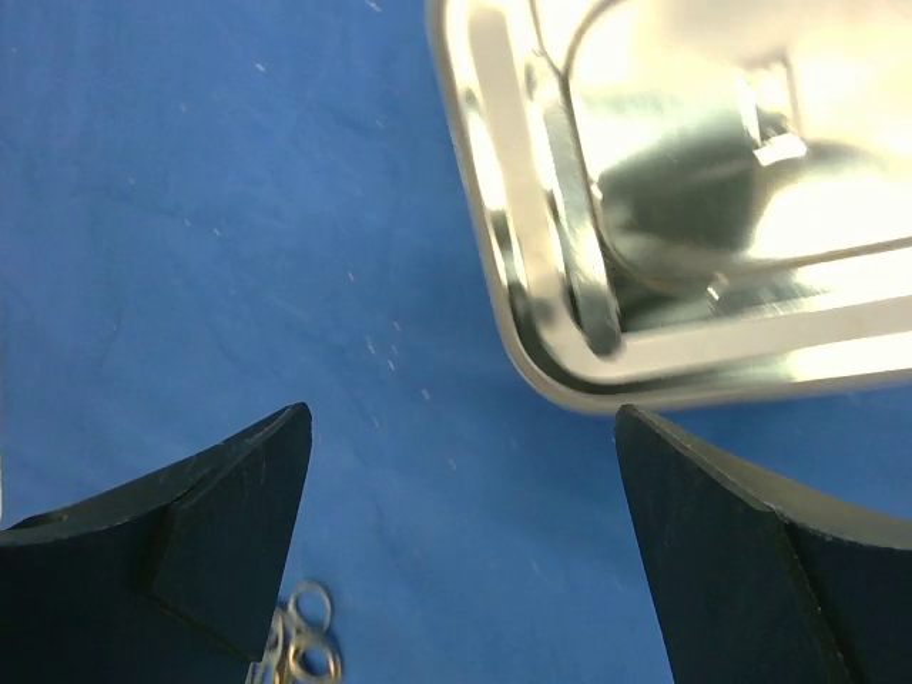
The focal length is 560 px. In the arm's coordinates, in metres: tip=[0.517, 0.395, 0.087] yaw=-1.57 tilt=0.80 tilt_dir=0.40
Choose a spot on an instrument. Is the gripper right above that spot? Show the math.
Instrument: at (295, 637)
Going straight down, the gripper lands at: (522, 379)
Error right in the picture ≈ -0.120 m
Error up in the picture ≈ -0.146 m
Picture right, in the arm's axes = (cos(yaw), sin(yaw)) = (cos(-1.57), sin(-1.57)) = (0.001, -1.000)
Picture up, in the arm's axes = (-sin(yaw), cos(yaw)) = (1.000, 0.001)
Move = error right × picture right + error up × picture up = -0.120 × (0.001, -1.000) + (-0.146) × (1.000, 0.001) = (-0.146, 0.120) m
New position = tip + move = (0.517, 0.395) + (-0.146, 0.120) = (0.371, 0.515) m
Distance to move = √((-0.146)² + 0.120²) = 0.189 m
Lined up (within 0.02 m)? 0.189 ≥ 0.02, so no
